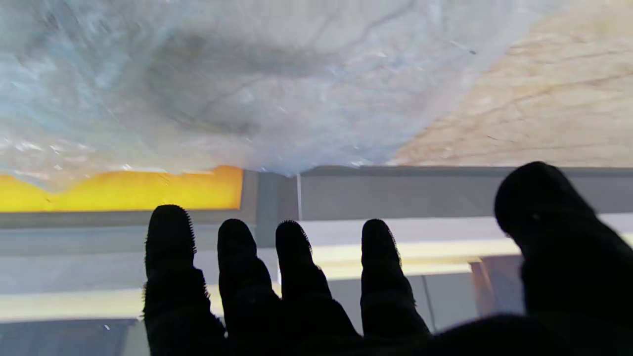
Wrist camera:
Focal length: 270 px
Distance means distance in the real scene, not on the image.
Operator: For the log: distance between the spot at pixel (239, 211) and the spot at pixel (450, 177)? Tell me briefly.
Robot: Somewhere around 31.2 cm.
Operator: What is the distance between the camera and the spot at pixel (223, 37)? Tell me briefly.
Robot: The camera is 17.7 cm from the spot at pixel (223, 37).
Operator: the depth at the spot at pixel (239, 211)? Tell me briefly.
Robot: The camera is 33.8 cm from the spot at pixel (239, 211).
